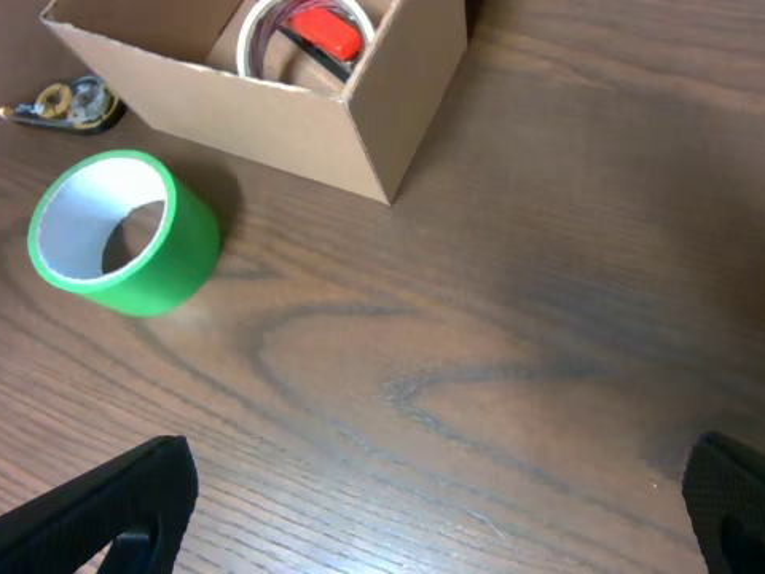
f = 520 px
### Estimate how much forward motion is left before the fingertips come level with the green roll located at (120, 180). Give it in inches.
About 9.5 in

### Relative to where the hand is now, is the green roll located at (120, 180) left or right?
Left

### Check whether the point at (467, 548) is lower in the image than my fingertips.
Yes

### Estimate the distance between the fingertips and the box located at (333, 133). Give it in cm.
About 20.6 cm

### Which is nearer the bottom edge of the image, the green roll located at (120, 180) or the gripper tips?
The gripper tips

